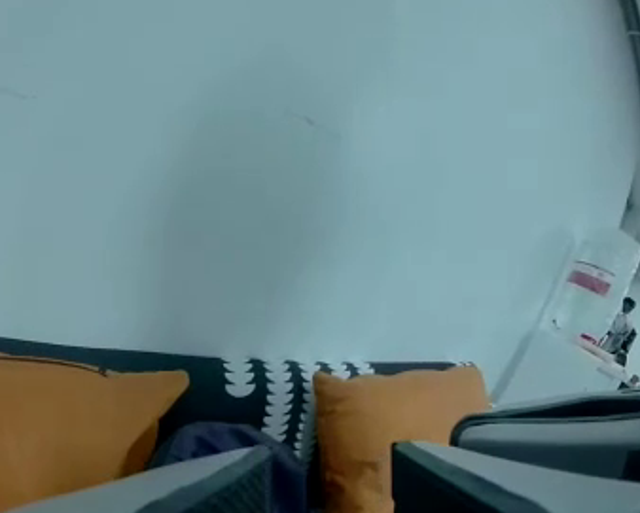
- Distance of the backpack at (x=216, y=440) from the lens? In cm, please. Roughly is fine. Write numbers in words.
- Twenty-three centimetres
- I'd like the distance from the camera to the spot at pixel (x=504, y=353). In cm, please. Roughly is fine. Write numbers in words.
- One hundred centimetres
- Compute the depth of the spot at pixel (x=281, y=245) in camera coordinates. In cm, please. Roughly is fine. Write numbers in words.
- Forty-three centimetres
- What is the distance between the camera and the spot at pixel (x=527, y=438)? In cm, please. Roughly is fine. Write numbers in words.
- Seven centimetres
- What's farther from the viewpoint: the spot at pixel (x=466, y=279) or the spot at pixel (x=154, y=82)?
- The spot at pixel (x=466, y=279)
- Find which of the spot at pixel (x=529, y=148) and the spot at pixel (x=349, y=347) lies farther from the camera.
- The spot at pixel (x=529, y=148)
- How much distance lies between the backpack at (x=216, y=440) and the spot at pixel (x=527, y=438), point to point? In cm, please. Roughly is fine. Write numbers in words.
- Twenty-six centimetres
